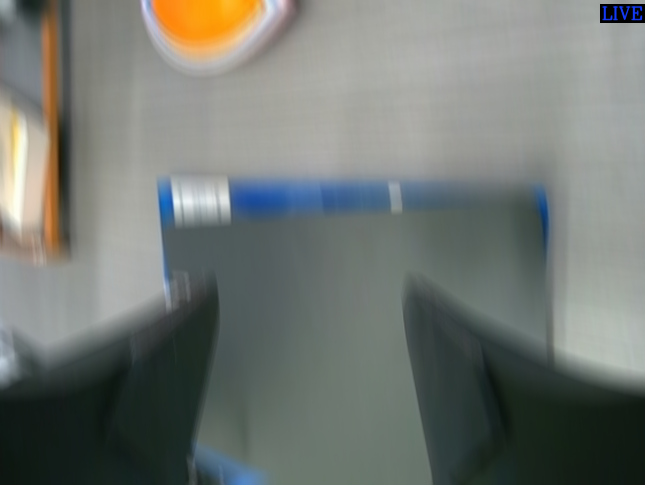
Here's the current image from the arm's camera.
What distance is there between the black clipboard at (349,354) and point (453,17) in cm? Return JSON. {"estimate_cm": 21.2}
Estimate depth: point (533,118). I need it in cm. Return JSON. {"estimate_cm": 23.1}
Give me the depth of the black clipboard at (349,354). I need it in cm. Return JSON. {"estimate_cm": 29.4}
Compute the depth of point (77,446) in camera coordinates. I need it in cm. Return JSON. {"estimate_cm": 6.2}
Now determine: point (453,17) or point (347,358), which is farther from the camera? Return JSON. {"estimate": "point (347,358)"}
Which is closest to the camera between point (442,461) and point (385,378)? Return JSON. {"estimate": "point (442,461)"}
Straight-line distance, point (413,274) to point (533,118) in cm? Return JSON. {"estimate_cm": 10.5}
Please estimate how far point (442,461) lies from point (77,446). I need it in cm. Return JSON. {"estimate_cm": 8.0}
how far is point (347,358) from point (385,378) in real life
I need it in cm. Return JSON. {"estimate_cm": 2.9}
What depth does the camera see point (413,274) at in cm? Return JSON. {"estimate_cm": 26.3}
